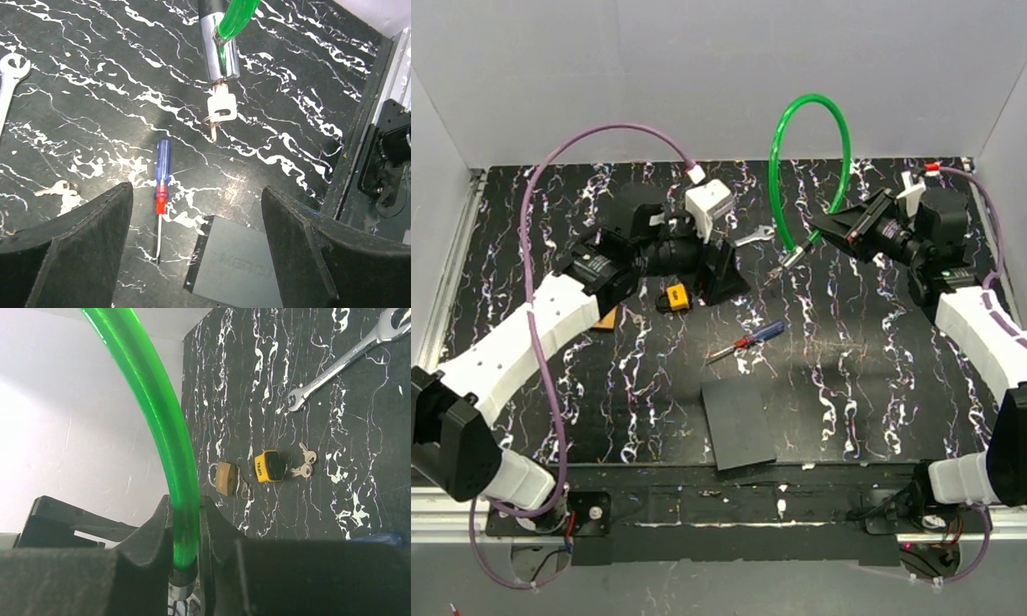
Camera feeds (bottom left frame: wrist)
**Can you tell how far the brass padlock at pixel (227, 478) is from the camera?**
56.2 centimetres

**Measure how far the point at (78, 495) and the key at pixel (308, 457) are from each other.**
66.8 centimetres

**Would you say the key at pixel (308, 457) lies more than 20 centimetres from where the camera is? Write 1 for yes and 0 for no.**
1

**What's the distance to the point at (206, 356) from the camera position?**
71.4 centimetres

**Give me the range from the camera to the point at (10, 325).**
70.9 centimetres

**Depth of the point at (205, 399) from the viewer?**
70.9 centimetres

